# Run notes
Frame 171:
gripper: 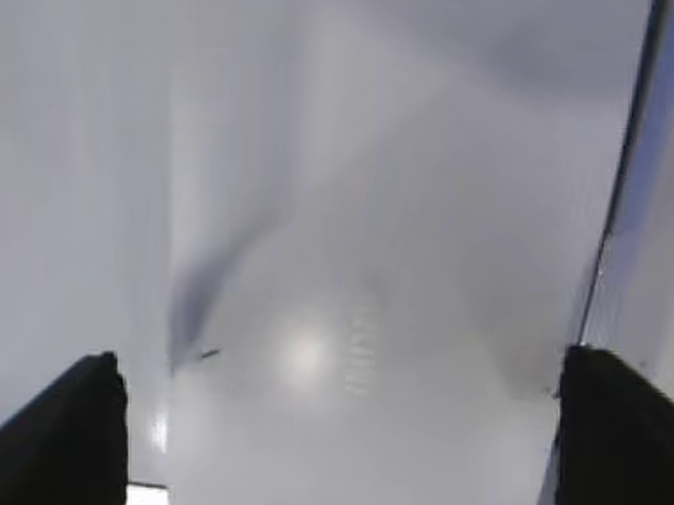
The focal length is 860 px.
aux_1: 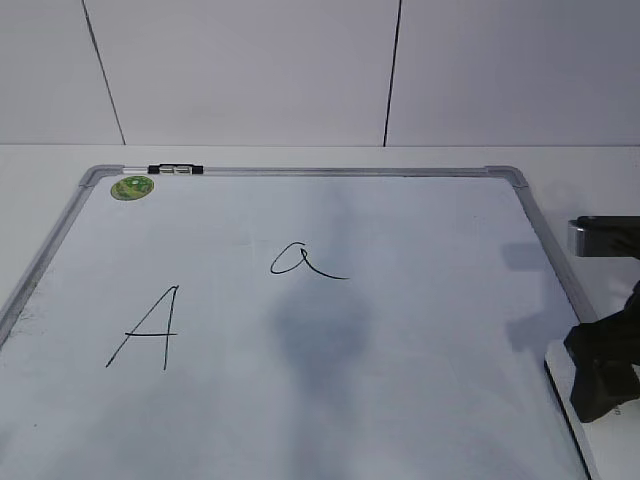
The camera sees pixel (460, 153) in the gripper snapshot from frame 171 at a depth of 11.8 centimetres.
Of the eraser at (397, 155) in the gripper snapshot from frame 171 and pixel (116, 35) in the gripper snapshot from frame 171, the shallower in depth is the eraser at (397, 155) in the gripper snapshot from frame 171.
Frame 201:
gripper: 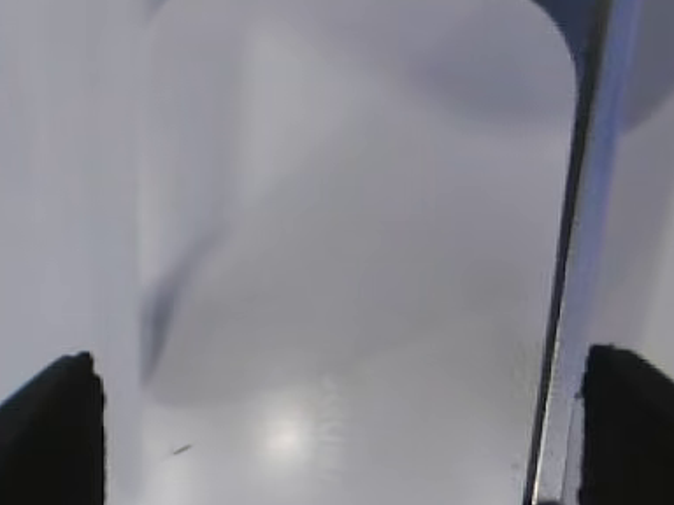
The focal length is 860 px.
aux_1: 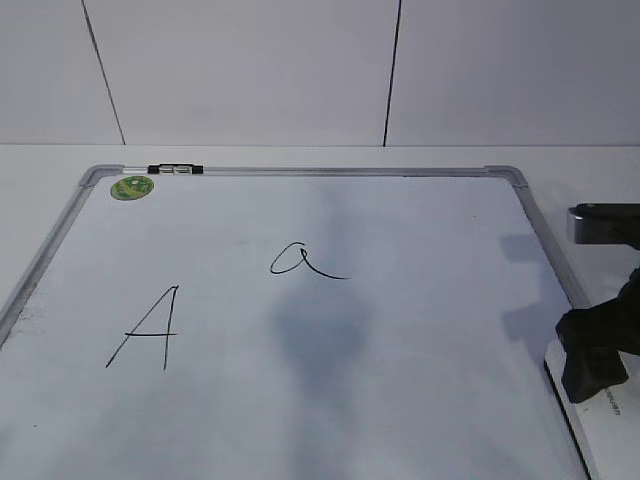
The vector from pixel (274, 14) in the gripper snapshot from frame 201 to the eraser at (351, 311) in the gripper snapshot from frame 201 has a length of 4.4 centimetres.
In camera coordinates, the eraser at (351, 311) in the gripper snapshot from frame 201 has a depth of 12.9 centimetres.
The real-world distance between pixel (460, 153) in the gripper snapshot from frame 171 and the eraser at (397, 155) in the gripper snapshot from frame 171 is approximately 0.9 centimetres.
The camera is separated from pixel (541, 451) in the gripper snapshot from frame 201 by 17.1 centimetres.
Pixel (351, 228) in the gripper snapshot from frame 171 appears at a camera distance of 12.3 centimetres.
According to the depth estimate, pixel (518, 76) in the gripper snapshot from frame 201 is 11.9 centimetres from the camera.
